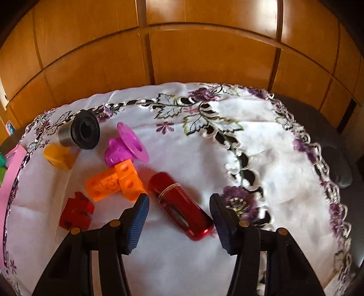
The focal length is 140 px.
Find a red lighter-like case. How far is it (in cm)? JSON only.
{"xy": [179, 205], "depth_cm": 11.0}
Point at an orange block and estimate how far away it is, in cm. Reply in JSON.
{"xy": [114, 182], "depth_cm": 13.0}
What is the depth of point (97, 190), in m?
0.123
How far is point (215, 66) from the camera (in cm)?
32.0
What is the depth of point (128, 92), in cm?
29.3
